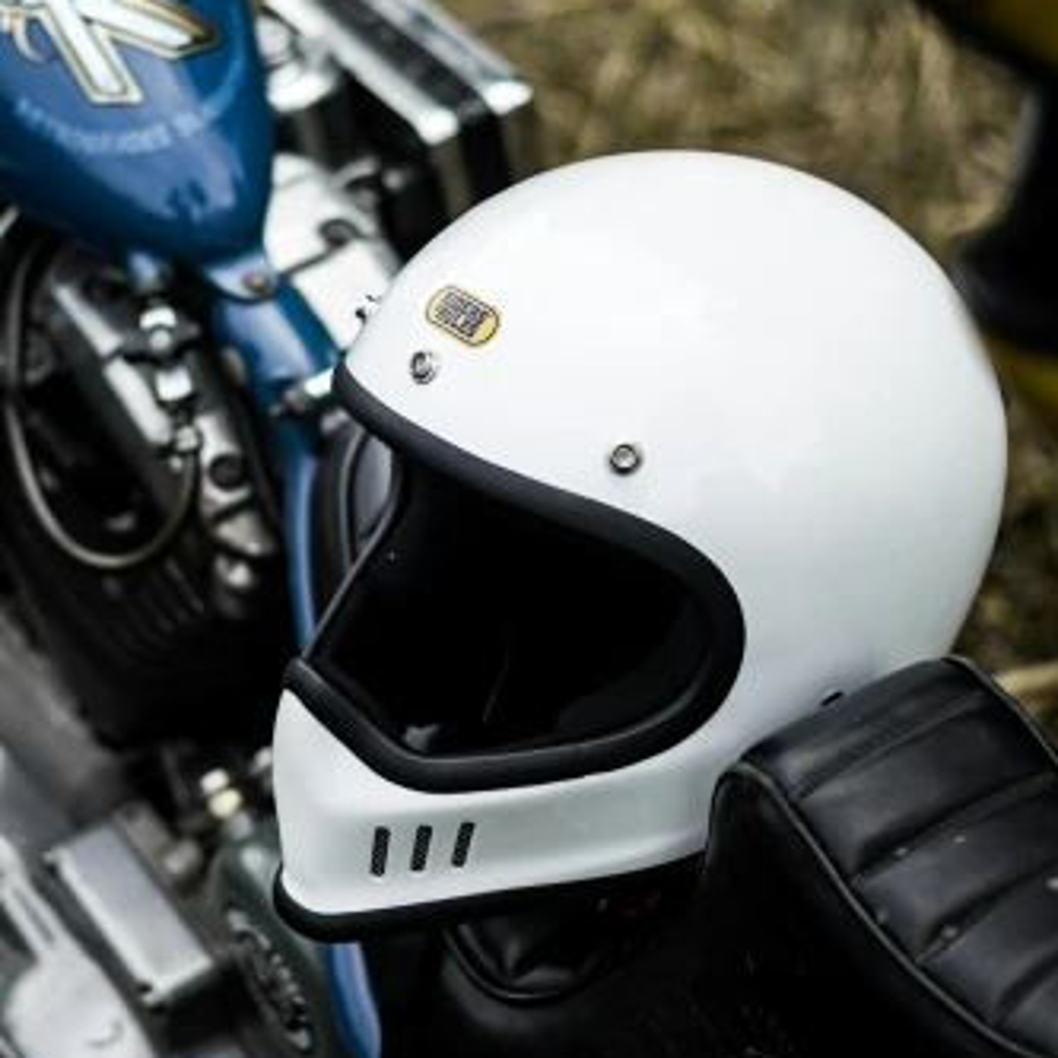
[INFO] Distance (the black leather seat at 938,903, the chrome engine cover at 96,1002): 1.7 ft
[INFO] distance from camera to the chrome engine cover at 96,1002: 5.8 ft
[INFO] farthest of the engine and the black leather seat: the engine
